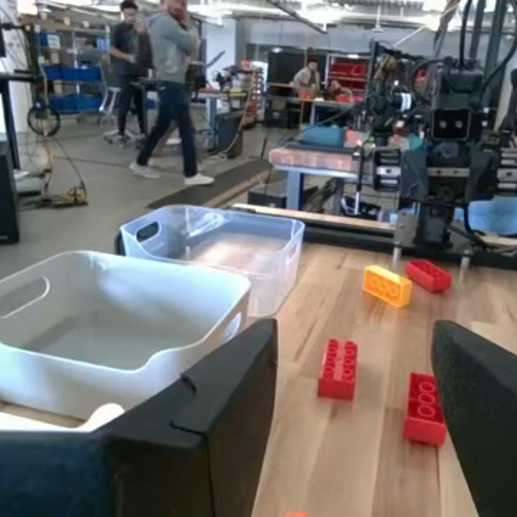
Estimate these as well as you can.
Operator: If I poke the white bin at (92,328) on its right side, will it slide toward the centre of the photo?
Robot: no
Operator: The white bin at (92,328) lands on which side, right or left, if the image is flipped side-to-side?
Robot: right
